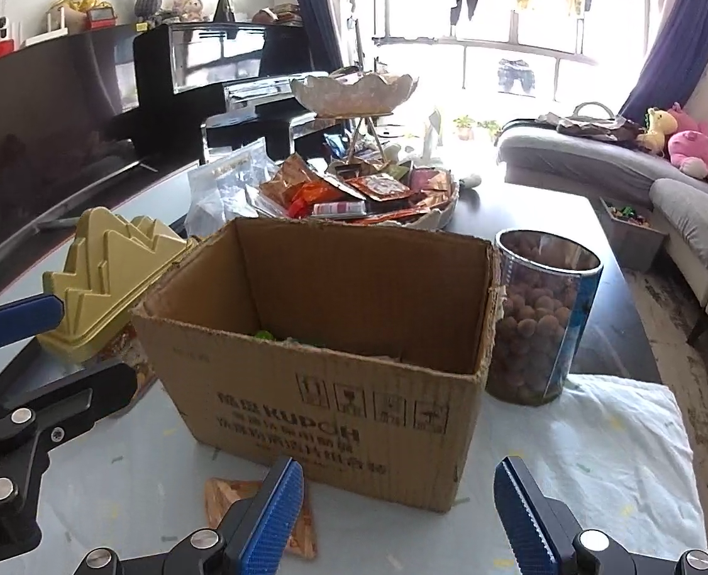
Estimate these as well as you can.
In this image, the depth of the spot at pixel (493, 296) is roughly two hundred ten millimetres.
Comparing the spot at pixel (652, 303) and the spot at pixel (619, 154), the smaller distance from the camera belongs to the spot at pixel (652, 303).
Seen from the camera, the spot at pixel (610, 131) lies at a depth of one thousand five hundred sixty-eight millimetres.
